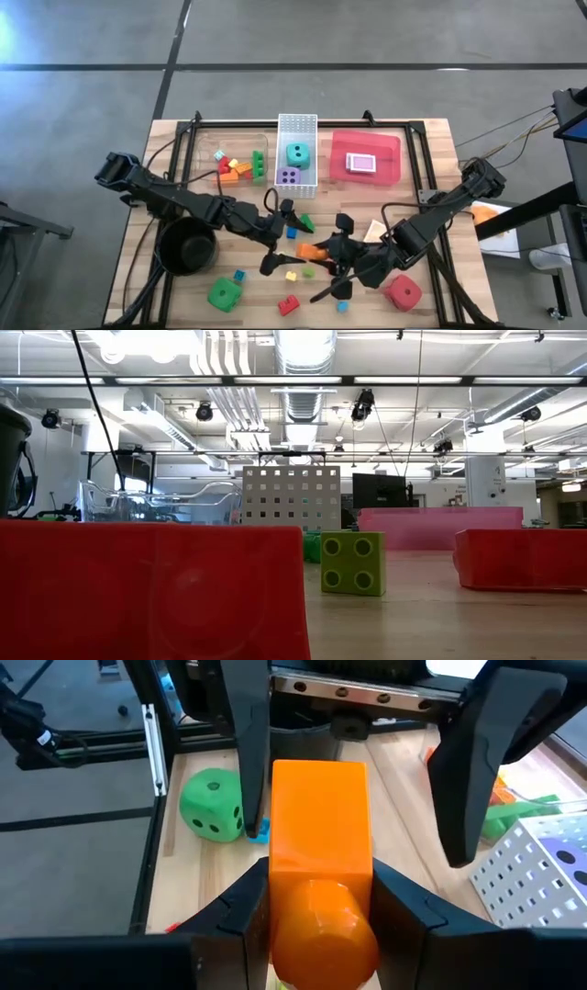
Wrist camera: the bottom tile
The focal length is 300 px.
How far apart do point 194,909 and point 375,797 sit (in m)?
0.327

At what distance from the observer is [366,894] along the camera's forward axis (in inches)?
3.45

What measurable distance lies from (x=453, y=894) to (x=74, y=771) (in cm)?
216.2

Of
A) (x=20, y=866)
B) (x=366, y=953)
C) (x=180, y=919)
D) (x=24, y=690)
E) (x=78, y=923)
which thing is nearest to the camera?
(x=366, y=953)

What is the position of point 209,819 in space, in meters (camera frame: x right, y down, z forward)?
(-0.113, -0.004, 0.405)

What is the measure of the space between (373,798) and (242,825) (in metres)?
0.219

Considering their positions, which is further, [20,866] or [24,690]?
[24,690]

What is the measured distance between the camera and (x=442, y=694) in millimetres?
135

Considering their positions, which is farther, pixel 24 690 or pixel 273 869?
pixel 24 690

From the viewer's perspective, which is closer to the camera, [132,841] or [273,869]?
[273,869]

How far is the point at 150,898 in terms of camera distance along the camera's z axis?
0.390m

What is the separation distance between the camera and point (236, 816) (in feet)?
1.356

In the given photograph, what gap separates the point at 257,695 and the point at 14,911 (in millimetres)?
1666

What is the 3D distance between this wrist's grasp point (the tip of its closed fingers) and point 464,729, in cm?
8.6

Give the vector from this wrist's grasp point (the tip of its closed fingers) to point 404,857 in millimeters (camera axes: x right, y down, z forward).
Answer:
(147, 30, 315)

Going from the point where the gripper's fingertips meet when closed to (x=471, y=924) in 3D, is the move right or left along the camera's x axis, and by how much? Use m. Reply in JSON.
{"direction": "right", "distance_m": 0.026}

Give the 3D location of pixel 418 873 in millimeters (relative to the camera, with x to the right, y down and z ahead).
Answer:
(172, 68, 408)

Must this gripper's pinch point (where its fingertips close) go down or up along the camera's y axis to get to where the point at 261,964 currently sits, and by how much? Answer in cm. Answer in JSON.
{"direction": "down", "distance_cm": 1.9}

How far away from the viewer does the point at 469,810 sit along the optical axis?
0.109 metres

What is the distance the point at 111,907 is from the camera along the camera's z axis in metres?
1.251

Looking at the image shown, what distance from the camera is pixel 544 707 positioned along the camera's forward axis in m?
0.118

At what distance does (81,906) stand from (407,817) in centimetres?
138.3

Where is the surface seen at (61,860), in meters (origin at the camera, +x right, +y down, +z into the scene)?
(-1.096, 0.177, 1.404)

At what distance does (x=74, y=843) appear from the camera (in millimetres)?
1470

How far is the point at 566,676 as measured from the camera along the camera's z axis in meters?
0.114

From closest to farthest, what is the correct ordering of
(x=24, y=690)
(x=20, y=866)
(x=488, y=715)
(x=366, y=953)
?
(x=366, y=953) → (x=488, y=715) → (x=20, y=866) → (x=24, y=690)

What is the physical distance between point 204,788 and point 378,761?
0.325 metres
